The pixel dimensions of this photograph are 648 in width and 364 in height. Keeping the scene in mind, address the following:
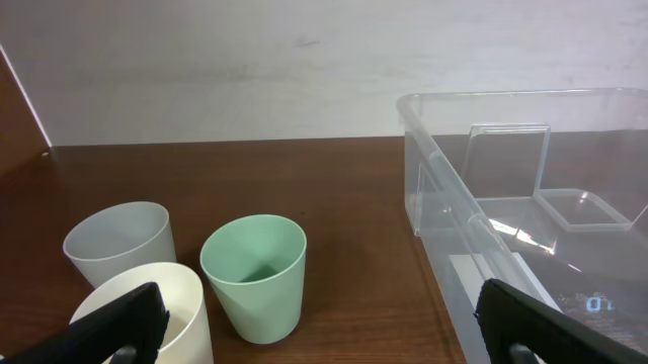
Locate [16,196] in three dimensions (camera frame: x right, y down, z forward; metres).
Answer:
(-0.461, 0.020, 0.488)

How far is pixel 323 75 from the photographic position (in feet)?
1.872

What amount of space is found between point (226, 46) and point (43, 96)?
0.361 m

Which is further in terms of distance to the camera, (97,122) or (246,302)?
(97,122)

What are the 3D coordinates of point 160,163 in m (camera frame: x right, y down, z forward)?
(-0.284, -0.035, 0.568)

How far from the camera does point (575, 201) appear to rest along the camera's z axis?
1.355 feet

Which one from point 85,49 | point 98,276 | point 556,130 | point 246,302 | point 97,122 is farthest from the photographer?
point 97,122

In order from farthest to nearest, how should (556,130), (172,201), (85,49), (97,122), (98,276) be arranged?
1. (97,122)
2. (85,49)
3. (172,201)
4. (556,130)
5. (98,276)

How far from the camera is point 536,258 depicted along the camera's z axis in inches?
13.10

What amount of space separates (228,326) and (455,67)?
52.7cm

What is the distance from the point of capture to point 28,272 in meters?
0.348

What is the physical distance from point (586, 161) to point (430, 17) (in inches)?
12.18

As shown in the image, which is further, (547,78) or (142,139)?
(142,139)

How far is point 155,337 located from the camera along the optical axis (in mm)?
90

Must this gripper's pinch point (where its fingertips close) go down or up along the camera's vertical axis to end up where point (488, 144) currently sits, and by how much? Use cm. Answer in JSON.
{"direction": "up", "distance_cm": 8.1}

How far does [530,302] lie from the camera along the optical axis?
76 mm

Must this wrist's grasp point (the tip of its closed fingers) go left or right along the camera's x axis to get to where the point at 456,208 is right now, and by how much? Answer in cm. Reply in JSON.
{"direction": "right", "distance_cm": 8.5}

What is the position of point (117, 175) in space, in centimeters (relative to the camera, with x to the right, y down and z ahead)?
(-33.7, -1.3, 53.3)

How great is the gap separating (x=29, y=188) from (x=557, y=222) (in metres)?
0.742

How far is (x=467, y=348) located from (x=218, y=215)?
1.035ft

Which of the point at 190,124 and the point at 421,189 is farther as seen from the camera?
the point at 190,124

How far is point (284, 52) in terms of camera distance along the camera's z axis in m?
0.552

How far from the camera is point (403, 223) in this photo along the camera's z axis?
39.7 centimetres

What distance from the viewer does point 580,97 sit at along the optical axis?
370 millimetres

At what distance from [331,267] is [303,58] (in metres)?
0.372

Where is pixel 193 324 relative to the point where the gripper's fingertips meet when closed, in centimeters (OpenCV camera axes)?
(-7.6, 4.9, 9.7)

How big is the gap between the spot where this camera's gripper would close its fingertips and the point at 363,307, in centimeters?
21.8
